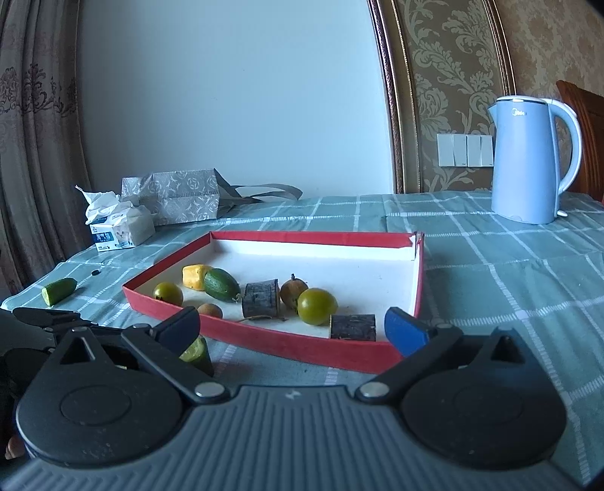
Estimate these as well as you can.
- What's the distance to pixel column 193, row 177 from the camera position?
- 60.9 cm
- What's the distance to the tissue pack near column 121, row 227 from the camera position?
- 52.2 cm
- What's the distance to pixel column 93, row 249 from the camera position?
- 57.2 cm
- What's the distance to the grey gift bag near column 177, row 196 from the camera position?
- 62.7 cm
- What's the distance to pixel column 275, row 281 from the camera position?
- 26.3 cm
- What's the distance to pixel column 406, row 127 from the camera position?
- 64.7 cm
